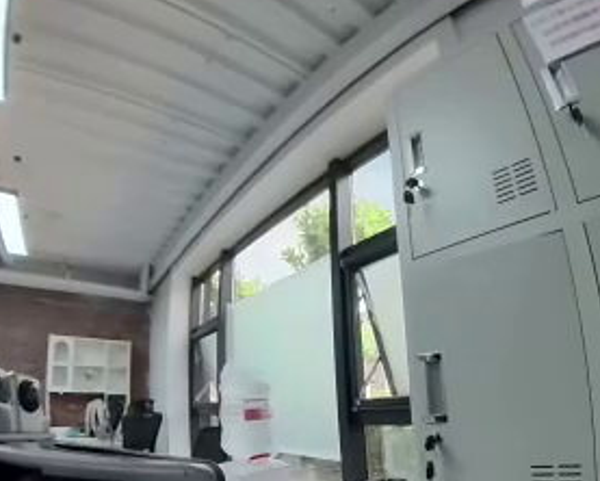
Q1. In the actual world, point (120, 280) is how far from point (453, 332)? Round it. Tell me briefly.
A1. I'd say 16 feet.

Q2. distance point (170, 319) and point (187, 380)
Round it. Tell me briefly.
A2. Looks like 2 feet.

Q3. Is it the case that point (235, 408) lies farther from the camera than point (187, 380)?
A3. nope

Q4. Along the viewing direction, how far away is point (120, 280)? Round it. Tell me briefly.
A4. About 14 feet from the camera.

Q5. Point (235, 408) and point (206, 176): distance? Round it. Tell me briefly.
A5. It comes to 7 feet.

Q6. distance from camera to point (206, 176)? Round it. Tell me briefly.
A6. Depth: 9 feet.

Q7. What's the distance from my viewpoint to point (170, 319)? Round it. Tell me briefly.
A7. Point (170, 319) sits about 12 feet away.

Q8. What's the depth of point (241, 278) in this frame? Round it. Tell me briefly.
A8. I'd estimate 10 feet.

